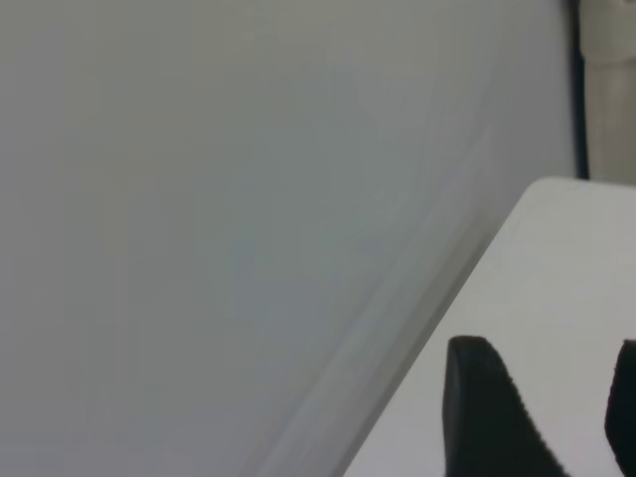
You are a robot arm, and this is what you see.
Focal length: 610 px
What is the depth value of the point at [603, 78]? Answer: around 107.8 centimeters
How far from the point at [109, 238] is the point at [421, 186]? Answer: around 42.4 centimeters
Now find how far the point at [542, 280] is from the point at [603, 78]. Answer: around 52.8 centimeters
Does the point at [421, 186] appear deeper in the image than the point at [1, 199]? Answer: yes
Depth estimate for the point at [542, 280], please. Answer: around 74.1 centimeters
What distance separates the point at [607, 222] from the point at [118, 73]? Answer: around 61.4 centimeters
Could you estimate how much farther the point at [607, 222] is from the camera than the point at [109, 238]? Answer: around 32.3 centimeters
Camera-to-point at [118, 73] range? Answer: around 42.7 centimeters
